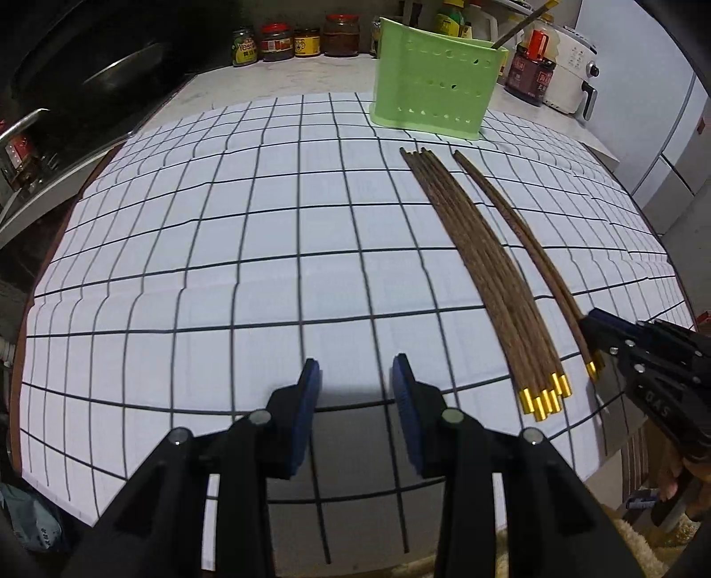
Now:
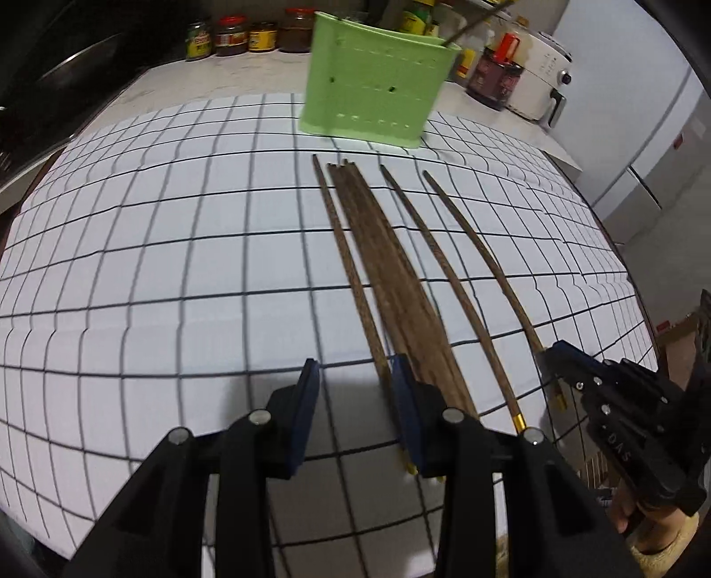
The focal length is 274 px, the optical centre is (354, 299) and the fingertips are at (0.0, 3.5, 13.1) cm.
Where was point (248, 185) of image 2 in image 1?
[343, 166]
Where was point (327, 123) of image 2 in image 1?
[399, 117]
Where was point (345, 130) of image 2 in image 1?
[415, 124]
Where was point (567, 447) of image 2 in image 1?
[611, 414]
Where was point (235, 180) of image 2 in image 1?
[330, 162]
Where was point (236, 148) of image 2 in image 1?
[322, 136]
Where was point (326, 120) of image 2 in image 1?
[398, 115]
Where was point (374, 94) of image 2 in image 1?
[439, 91]
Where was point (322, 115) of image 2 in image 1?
[394, 111]
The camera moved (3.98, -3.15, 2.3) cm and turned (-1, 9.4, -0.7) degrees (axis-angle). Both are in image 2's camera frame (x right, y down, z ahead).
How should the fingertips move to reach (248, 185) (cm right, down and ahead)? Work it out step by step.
Match in image 1: (343, 166)
Lens distortion: too large to triangulate
Depth by eye ≈ 19.5 cm
Right of the camera ≈ -8.6 cm
Down from the camera ≈ -9.2 cm
Offset = (right, down, depth) − fingertips = (-8.6, -9.2, 19.5) − (0.0, 3.5, 13.1) = (-8.6, -12.7, 6.4) cm
Is that point where the fingertips would close? no
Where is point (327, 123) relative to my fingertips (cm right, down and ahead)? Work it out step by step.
Match in image 1: (399, 117)
Lens distortion: too large to triangulate
Depth by eye ≈ 24.1 cm
Right of the camera ≈ -2.8 cm
Down from the camera ≈ -18.2 cm
Offset = (right, down, depth) − fingertips = (-2.8, -18.2, 24.1) − (0.0, 3.5, 13.1) = (-2.8, -21.7, 11.0) cm
Is that point where the fingertips would close? no
